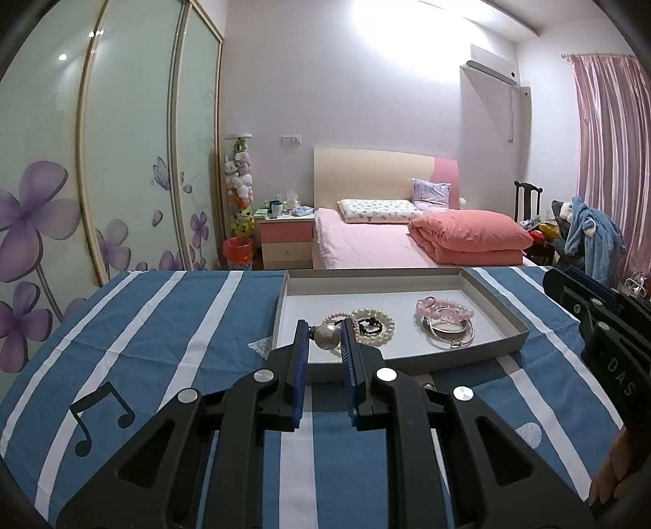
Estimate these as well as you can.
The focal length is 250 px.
Depth order question: does pixel <440, 183> come after pixel <209, 178> going away from the camera? Return a boolean. true
